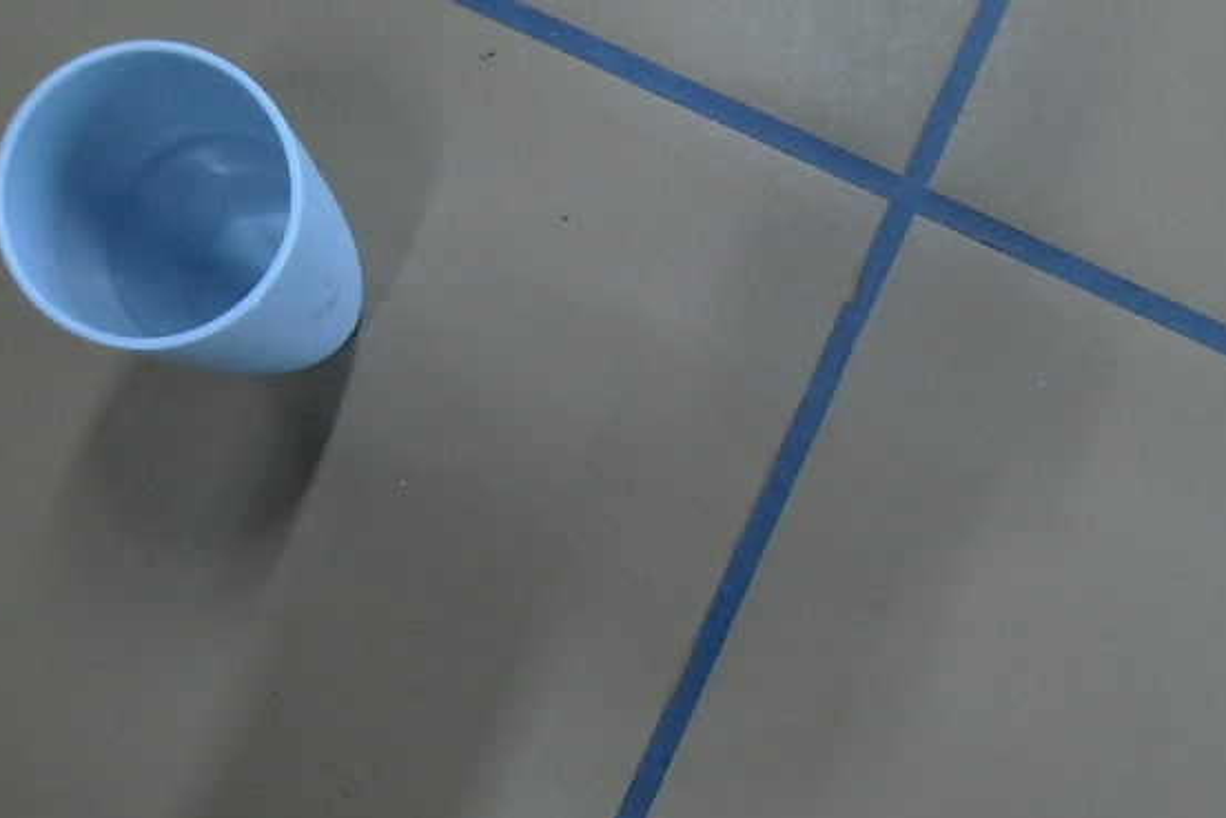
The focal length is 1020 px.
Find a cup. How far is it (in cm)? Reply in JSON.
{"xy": [169, 220], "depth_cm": 33.2}
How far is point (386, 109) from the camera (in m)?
0.366
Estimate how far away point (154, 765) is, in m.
0.359
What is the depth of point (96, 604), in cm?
35.9
